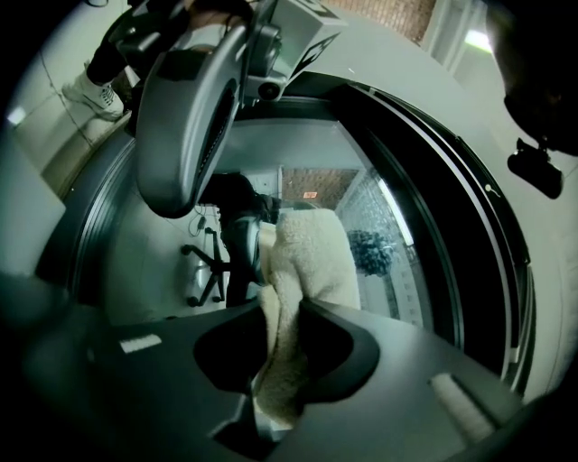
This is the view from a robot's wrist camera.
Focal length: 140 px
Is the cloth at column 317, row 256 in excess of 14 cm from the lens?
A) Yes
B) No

B) No

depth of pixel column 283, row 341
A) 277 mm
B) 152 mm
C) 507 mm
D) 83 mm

D) 83 mm

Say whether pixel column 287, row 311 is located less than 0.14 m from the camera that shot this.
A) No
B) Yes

B) Yes

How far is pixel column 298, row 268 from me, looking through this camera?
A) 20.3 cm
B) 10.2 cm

B) 10.2 cm

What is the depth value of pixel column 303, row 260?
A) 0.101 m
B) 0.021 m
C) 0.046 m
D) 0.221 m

A) 0.101 m

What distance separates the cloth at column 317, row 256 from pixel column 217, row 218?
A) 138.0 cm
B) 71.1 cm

A) 138.0 cm

